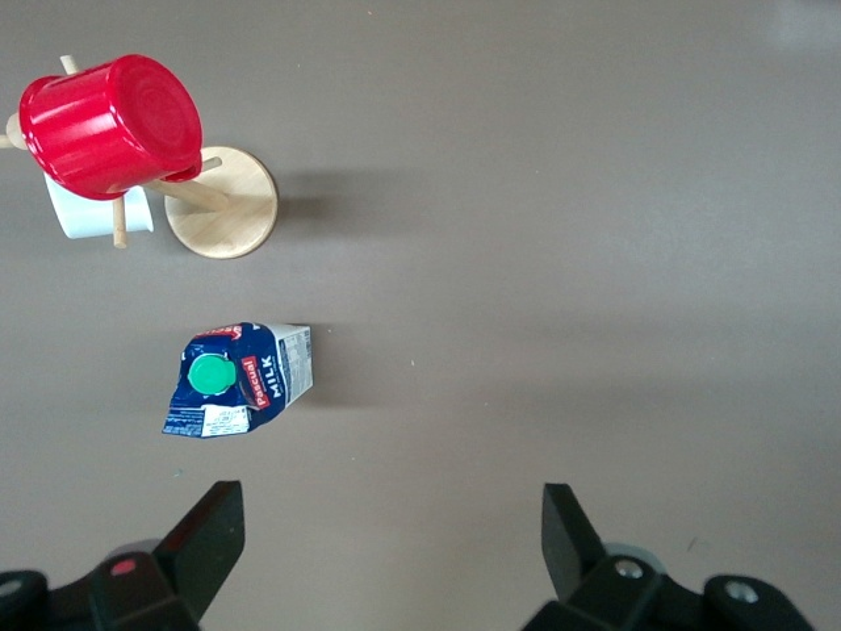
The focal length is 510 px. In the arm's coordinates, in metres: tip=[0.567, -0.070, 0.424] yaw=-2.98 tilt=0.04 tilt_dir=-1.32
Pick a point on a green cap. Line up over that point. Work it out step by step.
Green cap: pixel (212, 375)
Where the gripper would land: (418, 358)
Error right in the picture ≈ -0.157 m
Error up in the picture ≈ 0.011 m (as if seen from straight overhead; perspective puts the point's pixel below the landing spot)
Picture right, in the arm's axes = (cos(yaw), sin(yaw)) = (cos(-2.98), sin(-2.98)) = (-0.987, -0.161)
Picture up, in the arm's axes = (-sin(yaw), cos(yaw)) = (0.161, -0.987)
Move = error right · picture right + error up · picture up = -0.157 · (-0.987, -0.161) + 0.011 · (0.161, -0.987) = (0.157, 0.014) m
Goal = tip + move = (0.567, -0.070) + (0.157, 0.014) = (0.724, -0.056) m
Distance to move = √(0.157² + 0.014²) = 0.158 m
Already lined up (within 0.02 m)? 0.158 ≥ 0.02, so no
